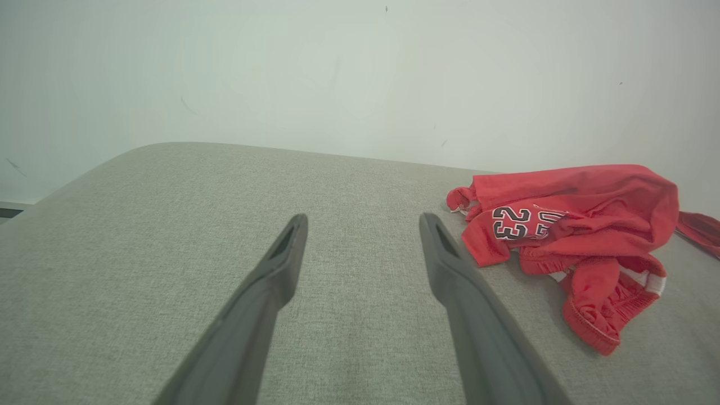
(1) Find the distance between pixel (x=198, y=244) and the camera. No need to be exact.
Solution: 0.25 m
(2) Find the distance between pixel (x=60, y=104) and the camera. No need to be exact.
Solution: 0.56 m
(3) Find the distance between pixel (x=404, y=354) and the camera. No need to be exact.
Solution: 0.19 m
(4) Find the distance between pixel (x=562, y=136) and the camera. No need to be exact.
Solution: 0.68 m
